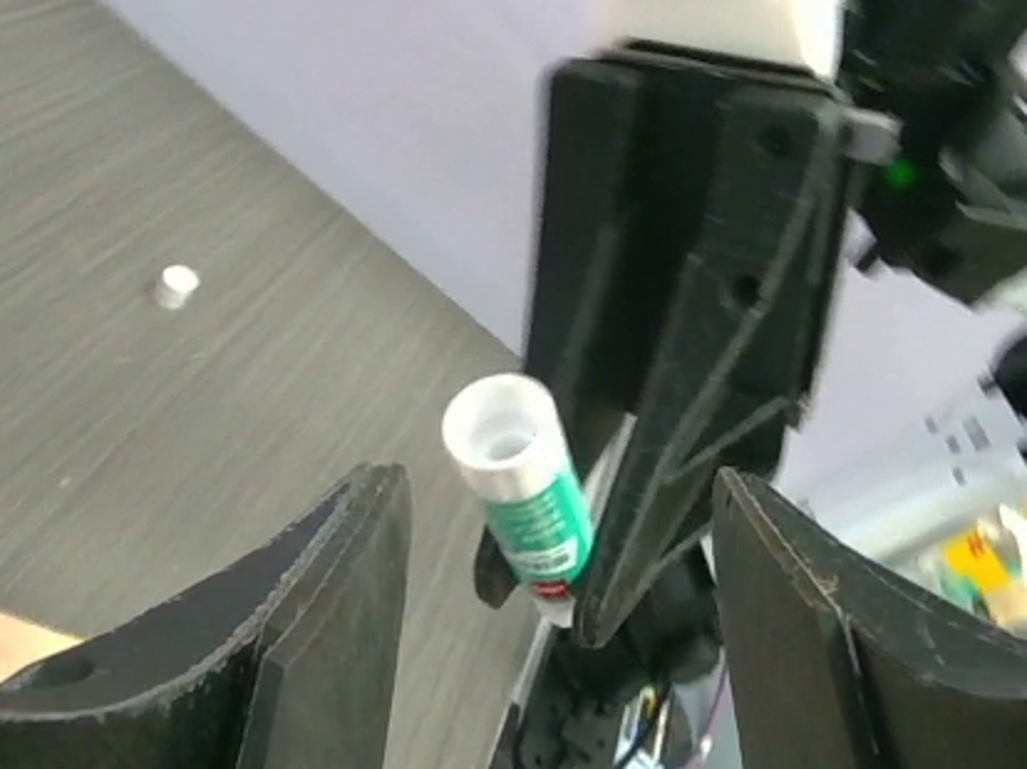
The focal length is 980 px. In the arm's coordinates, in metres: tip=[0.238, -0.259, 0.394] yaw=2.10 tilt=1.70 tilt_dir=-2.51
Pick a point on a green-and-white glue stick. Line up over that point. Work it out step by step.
Green-and-white glue stick: pixel (507, 442)
Where the gripper would land: below the image
Error right in the image ≈ -0.001 m
Error up in the image ≈ 0.019 m
Image right, in the arm's axes = (cos(yaw), sin(yaw)) = (cos(2.10), sin(2.10)) = (-0.505, 0.863)
Image up, in the arm's axes = (-sin(yaw), cos(yaw)) = (-0.863, -0.505)
Move = error right × image right + error up × image up = -0.001 × (-0.505, 0.863) + 0.019 × (-0.863, -0.505) = (-0.016, -0.010) m
Goal = tip + move = (0.238, -0.259) + (-0.016, -0.010) = (0.222, -0.269) m
Distance to move = √((-0.016)² + (-0.010)²) = 0.019 m
Lined up already (within 0.02 m)? 0.019 < 0.02, so yes
